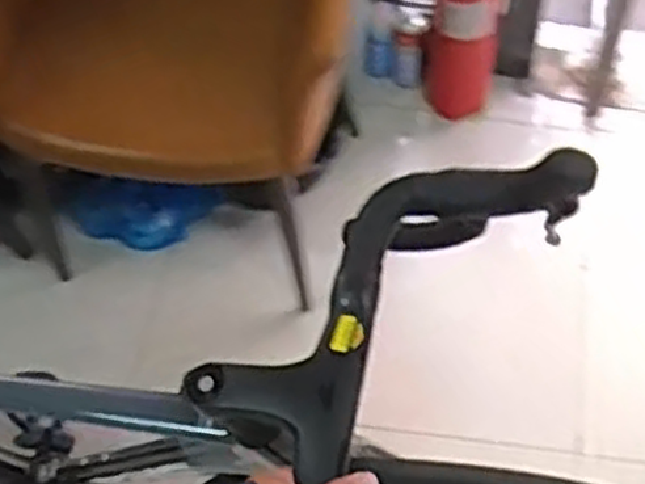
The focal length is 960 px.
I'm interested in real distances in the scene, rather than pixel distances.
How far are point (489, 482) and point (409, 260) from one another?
701mm

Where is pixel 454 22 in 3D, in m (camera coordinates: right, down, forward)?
(0.237, -0.381, 1.708)

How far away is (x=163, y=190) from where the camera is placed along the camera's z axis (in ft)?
5.783

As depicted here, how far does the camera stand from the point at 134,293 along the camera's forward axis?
179.8cm

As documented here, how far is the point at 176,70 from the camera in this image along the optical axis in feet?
4.783

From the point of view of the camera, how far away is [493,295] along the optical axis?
1.609 meters

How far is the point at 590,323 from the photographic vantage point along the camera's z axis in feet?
5.394

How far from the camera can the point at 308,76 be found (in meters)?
1.339

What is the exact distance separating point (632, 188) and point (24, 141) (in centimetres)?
107.6

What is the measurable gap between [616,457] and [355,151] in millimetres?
763

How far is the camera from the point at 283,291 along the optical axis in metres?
1.792

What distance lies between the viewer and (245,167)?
4.588 ft

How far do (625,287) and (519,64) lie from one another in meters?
0.518

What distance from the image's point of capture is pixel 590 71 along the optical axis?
1924 millimetres

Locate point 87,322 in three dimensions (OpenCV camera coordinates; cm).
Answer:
(-41.5, 14.9, 180.1)

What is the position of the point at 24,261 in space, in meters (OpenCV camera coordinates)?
(-0.520, 0.041, 1.807)
